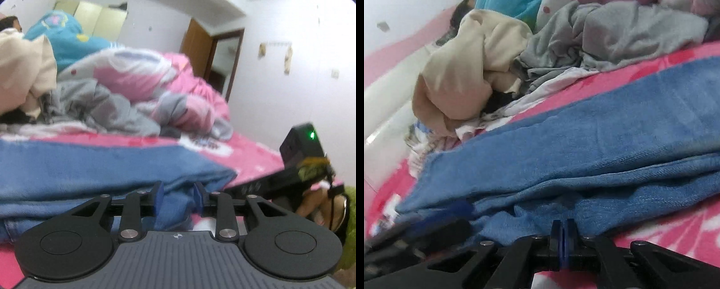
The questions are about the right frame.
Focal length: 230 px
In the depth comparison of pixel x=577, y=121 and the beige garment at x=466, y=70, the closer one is pixel x=577, y=121.
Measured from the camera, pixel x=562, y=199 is 6 inches away.
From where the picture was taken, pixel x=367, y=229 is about 22 inches away.
